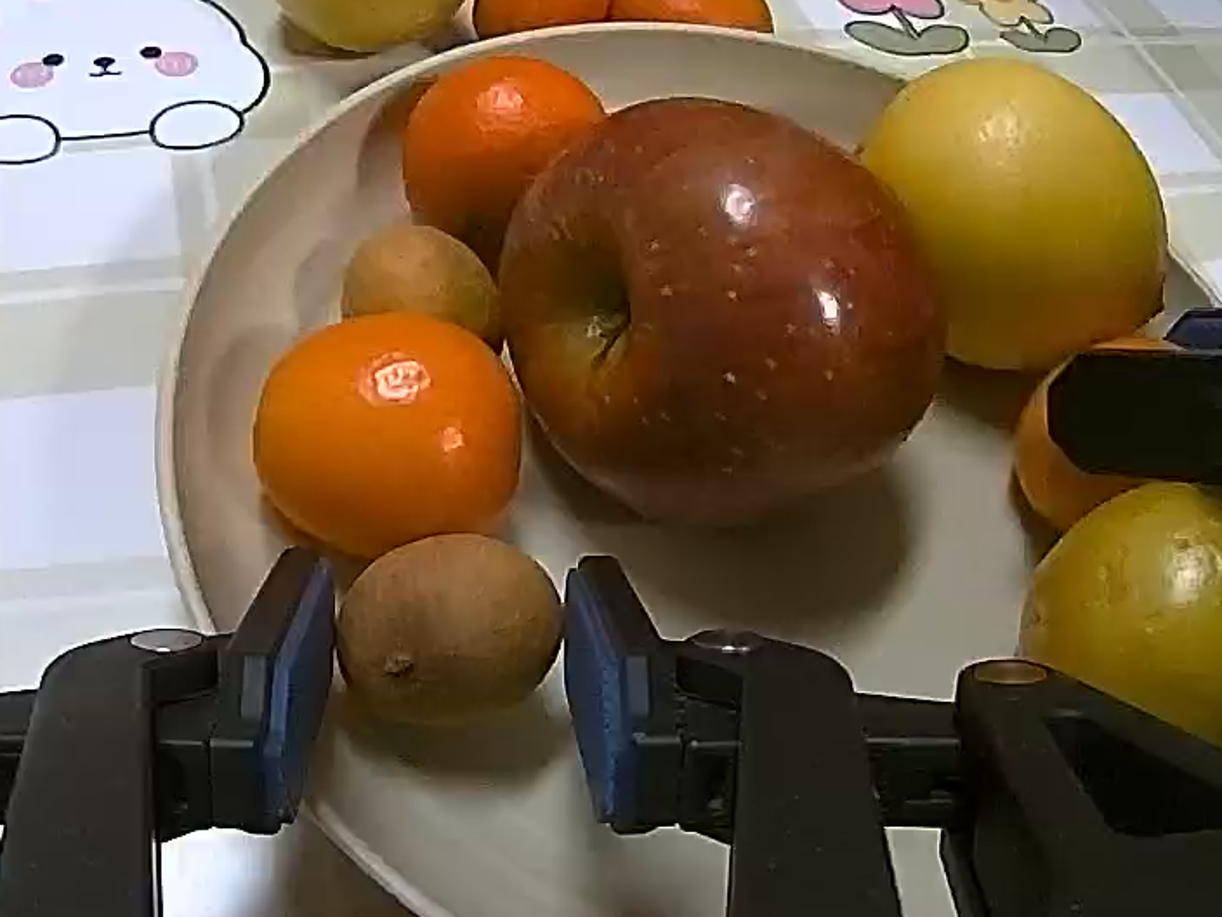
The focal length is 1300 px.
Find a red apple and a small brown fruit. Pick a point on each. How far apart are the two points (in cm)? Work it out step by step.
Red apple: pixel (721, 303), depth ≈ 16.1 cm
Small brown fruit: pixel (450, 624), depth ≈ 14.5 cm
Offset across the image ≈ 5.0 cm
Depth offset = 16.1 - 14.5 = 1.6 cm
Distance = √(offset across the image² + depth offset²) = √(5.0² + 1.6²) = 5.2 cm
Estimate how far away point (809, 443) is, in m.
0.16
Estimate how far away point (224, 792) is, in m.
0.10
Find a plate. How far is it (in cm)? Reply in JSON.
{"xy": [903, 570], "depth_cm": 19.9}
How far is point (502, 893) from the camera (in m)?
0.15
